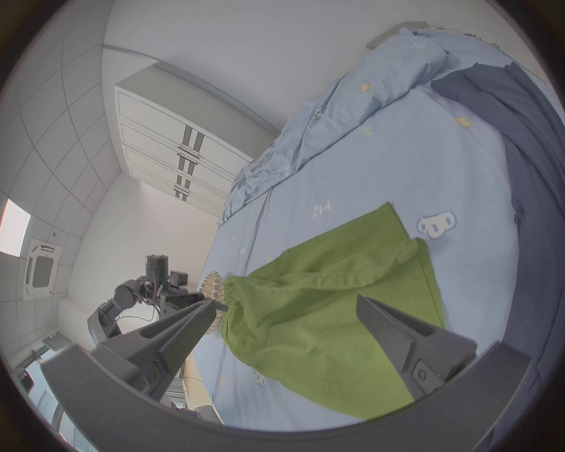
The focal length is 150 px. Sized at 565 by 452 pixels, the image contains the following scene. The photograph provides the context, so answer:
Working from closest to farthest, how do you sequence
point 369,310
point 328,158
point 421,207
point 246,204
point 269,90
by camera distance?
point 369,310 → point 421,207 → point 328,158 → point 246,204 → point 269,90

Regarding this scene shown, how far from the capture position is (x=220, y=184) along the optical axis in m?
1.659

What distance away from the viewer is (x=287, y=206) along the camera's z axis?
1.554 ft

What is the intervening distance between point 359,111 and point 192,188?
6.727 feet

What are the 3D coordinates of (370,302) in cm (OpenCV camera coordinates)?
(5.0, 4.3, 7.3)

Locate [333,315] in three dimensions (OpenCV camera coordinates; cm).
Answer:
(7.2, 12.4, 19.0)

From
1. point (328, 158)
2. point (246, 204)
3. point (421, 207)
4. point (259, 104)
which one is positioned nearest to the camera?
point (421, 207)

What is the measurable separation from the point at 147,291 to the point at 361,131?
648mm

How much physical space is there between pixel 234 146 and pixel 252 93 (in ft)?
1.873

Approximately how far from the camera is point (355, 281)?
175mm

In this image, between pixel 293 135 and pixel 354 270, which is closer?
pixel 354 270

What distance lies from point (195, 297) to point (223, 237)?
776mm

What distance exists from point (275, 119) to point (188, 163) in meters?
1.018

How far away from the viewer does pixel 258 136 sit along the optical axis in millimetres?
1351

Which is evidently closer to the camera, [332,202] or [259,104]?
[332,202]

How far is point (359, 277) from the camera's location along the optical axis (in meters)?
0.174

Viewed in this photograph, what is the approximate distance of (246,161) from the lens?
4.221 feet

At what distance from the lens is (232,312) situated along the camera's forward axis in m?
0.387

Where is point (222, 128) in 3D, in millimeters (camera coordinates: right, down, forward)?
(-511, -842, 1124)

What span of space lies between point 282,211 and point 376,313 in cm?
43.4

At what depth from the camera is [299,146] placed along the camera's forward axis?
0.504m

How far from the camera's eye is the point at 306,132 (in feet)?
1.537

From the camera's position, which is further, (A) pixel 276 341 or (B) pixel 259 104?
(B) pixel 259 104
